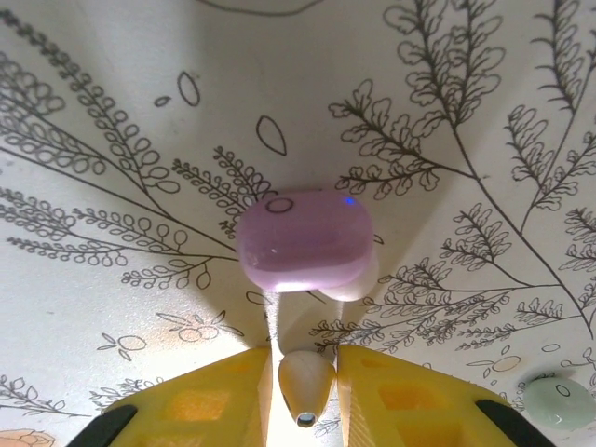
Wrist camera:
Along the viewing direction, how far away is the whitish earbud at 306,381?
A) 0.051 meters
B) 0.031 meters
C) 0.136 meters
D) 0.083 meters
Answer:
D
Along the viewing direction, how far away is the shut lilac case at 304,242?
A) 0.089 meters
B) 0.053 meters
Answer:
B
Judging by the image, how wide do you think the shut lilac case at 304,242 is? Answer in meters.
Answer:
0.021 meters.
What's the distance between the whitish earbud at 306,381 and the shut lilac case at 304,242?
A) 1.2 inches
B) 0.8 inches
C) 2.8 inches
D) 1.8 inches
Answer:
D
